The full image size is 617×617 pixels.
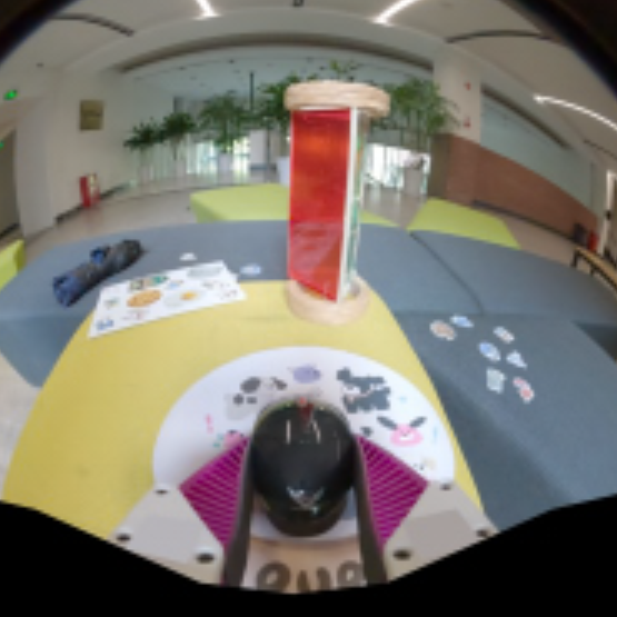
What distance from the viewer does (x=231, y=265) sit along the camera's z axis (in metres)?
0.557

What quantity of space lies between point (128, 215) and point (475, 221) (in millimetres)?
3366

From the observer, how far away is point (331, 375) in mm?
259

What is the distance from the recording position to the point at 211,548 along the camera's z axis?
0.058m

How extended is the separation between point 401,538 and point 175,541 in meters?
0.069

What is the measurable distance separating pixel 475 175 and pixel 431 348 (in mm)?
4973

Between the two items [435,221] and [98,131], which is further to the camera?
[98,131]

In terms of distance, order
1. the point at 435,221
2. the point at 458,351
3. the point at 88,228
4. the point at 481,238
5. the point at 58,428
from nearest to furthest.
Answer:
1. the point at 58,428
2. the point at 458,351
3. the point at 481,238
4. the point at 435,221
5. the point at 88,228

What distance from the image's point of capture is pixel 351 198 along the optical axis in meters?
0.259

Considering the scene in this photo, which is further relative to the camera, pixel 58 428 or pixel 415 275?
pixel 415 275

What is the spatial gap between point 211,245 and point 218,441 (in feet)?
1.795

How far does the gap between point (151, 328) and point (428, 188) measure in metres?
5.237

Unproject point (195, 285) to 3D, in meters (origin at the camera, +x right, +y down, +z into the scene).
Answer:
(-0.161, -0.035, 0.395)

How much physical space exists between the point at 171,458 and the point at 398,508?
0.166 m

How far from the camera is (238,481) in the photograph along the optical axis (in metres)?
0.102

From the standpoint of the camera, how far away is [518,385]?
31.4 centimetres

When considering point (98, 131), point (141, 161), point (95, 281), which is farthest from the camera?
point (141, 161)

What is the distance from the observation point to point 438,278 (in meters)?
0.580

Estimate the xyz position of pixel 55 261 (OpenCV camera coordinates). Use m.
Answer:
(-0.779, -0.166, 0.632)

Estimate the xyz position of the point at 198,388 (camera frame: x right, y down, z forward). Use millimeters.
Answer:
(-95, 69, 234)

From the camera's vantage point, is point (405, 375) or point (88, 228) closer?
point (405, 375)

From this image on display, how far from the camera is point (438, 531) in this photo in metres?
0.062

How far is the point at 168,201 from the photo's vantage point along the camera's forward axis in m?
3.204
